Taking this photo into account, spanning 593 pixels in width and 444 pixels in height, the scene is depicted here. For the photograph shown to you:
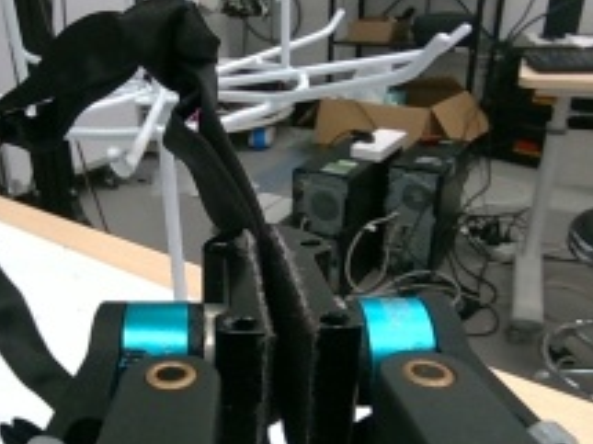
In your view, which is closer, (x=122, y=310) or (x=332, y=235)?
(x=122, y=310)

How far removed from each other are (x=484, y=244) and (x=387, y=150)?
491mm

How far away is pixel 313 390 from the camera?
0.081 metres

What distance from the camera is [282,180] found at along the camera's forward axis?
2.498m

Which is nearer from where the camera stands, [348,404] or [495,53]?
[348,404]

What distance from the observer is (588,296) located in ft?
5.720

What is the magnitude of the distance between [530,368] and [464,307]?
273 mm

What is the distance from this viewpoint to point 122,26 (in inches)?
4.93

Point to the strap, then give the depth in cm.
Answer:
(166, 34), 12.8 cm

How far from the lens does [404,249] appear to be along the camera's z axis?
178.2cm

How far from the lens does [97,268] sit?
505 mm

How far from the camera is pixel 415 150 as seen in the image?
6.036ft

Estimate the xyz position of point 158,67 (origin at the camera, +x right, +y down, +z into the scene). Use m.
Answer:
(-0.030, -0.034, 0.129)

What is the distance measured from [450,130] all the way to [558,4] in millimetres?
935

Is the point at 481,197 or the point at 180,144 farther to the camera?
the point at 481,197

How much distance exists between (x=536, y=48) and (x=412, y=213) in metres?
0.500

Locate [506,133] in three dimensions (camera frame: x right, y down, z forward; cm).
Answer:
(89.1, -37.8, 281.4)

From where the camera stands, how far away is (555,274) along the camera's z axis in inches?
73.26
